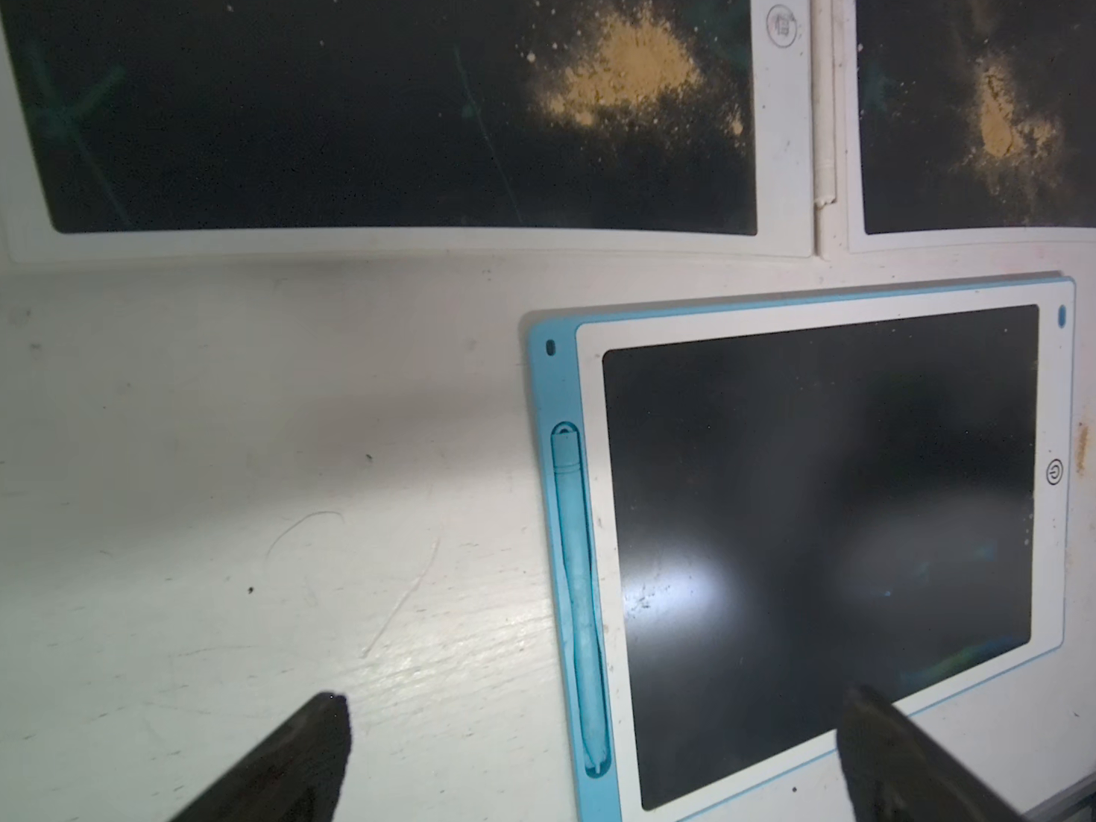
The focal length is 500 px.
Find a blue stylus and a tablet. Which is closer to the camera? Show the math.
Blue stylus: pixel (567, 434), depth ≈ 17.3 cm
Tablet: pixel (805, 462), depth ≈ 21.1 cm
Comparison: 17.3 < 21.1
Closer: blue stylus
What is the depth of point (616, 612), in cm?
18.7
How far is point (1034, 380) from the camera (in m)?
0.26
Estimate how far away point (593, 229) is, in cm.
17.1
